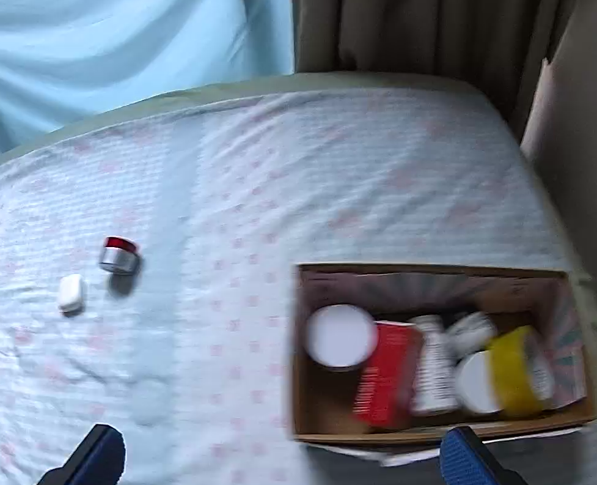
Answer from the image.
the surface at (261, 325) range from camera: 45.0 cm
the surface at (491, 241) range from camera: 48.7 cm
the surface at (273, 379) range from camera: 41.0 cm
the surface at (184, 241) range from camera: 53.3 cm
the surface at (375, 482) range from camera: 32.8 cm
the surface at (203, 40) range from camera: 88.4 cm
